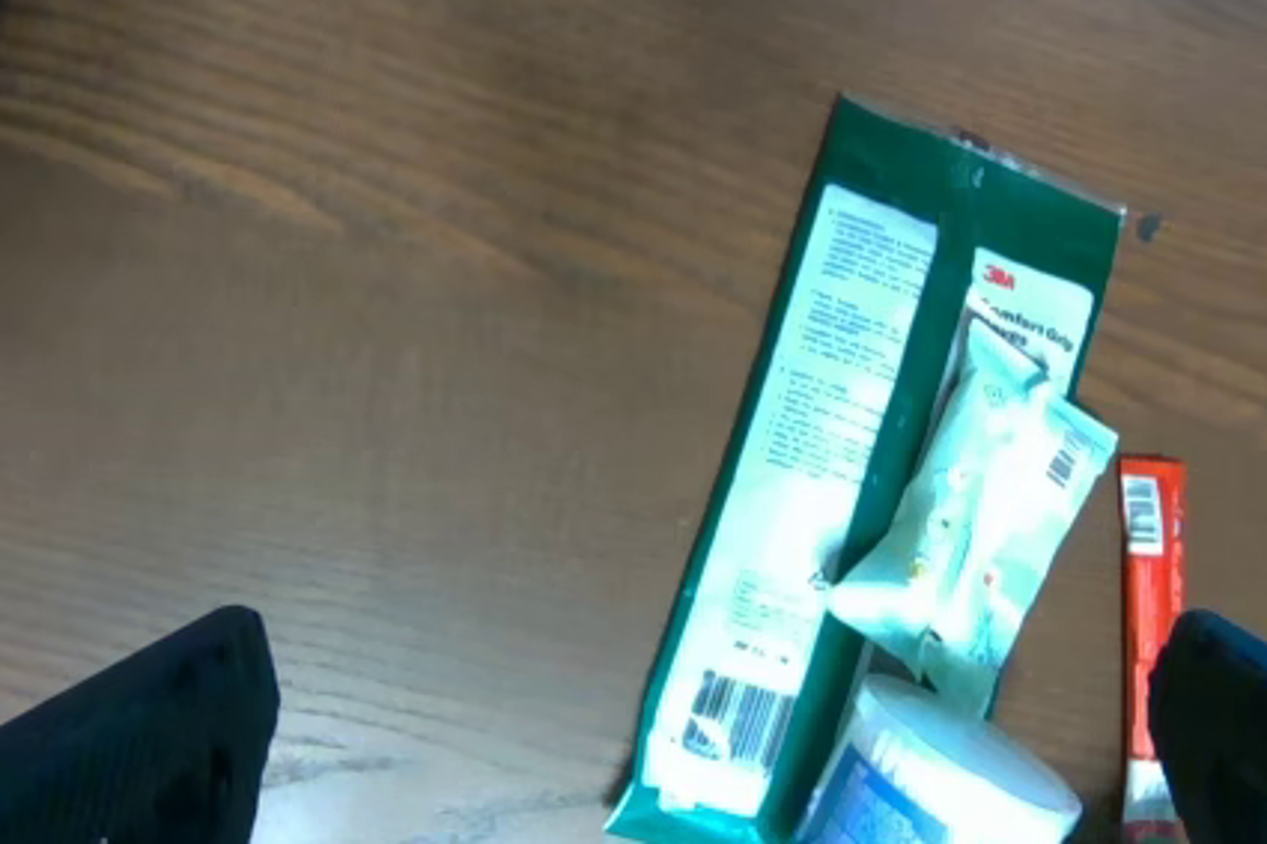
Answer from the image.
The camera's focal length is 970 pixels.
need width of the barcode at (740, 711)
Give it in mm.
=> Roughly 35 millimetres
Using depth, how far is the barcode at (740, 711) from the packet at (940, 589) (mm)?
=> Roughly 87 millimetres
